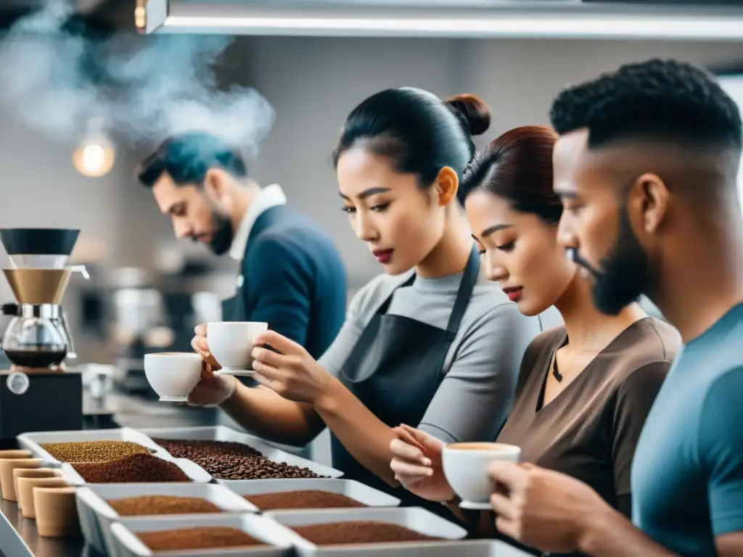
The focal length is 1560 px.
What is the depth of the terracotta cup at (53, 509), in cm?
199.0
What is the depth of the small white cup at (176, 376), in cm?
224.1
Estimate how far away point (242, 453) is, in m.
2.59
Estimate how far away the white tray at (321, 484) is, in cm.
202.3
